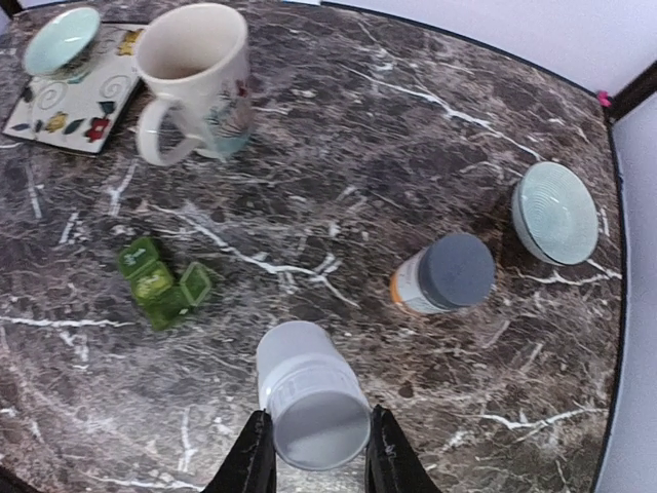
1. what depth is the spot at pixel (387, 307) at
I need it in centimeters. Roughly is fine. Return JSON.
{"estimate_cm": 32}
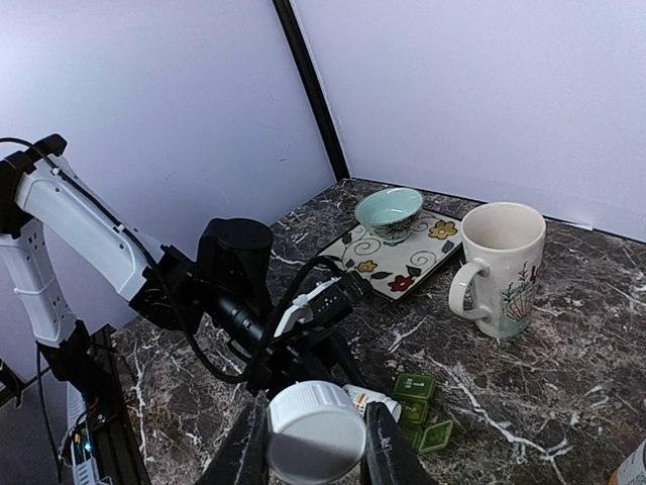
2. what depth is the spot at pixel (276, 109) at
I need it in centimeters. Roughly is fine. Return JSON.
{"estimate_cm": 82}
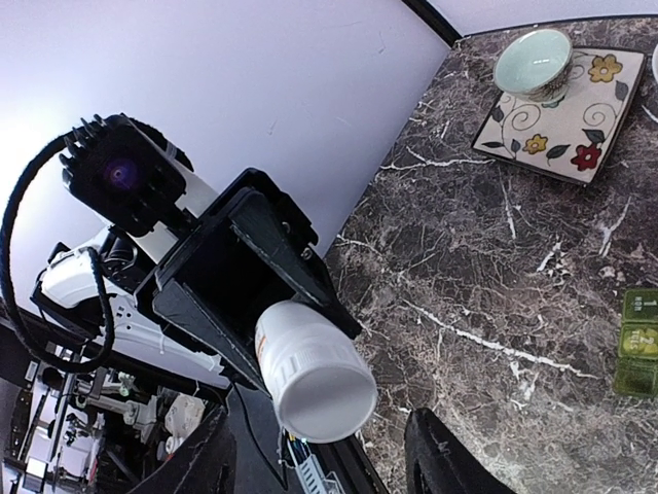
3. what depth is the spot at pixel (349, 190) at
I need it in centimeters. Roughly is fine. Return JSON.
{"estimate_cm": 73}
